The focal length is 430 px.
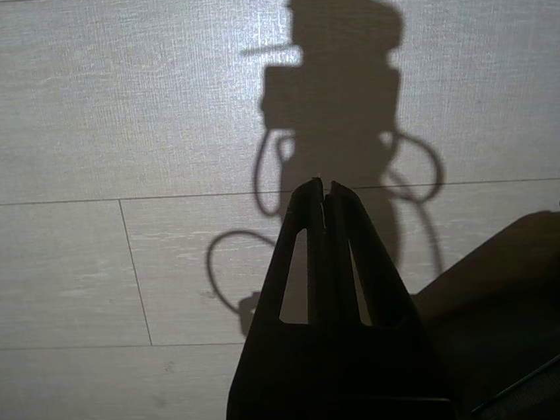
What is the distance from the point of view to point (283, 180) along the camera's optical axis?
1.485 feet

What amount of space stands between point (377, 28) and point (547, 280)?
0.343 metres

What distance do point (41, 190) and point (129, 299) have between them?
0.522 feet

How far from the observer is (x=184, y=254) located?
48.9cm

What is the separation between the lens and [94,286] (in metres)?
0.510

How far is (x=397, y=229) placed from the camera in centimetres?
47.0

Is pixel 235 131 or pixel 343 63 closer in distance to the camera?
pixel 343 63

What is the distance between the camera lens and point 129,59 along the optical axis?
0.412 meters

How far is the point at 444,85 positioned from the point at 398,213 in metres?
0.138

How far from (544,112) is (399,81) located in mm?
150

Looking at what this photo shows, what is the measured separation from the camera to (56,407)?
0.589 meters

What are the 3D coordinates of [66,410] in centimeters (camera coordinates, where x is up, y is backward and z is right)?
(-27.8, -59.0, -29.6)

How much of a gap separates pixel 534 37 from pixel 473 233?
20.2cm

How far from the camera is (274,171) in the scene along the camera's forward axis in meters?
0.449

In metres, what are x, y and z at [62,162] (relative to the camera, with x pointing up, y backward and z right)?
(0.050, -0.453, -0.229)

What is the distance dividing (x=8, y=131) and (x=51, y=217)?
9.9 cm

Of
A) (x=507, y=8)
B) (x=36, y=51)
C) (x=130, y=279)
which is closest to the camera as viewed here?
(x=507, y=8)

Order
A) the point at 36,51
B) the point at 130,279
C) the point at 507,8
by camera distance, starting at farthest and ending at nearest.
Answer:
the point at 130,279 → the point at 36,51 → the point at 507,8

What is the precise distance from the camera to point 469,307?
49.8 cm

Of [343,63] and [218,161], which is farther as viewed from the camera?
[218,161]

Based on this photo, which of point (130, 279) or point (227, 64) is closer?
point (227, 64)

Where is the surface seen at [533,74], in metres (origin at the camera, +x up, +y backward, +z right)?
(0.130, -0.405, 0.242)

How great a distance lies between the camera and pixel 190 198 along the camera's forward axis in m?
0.463
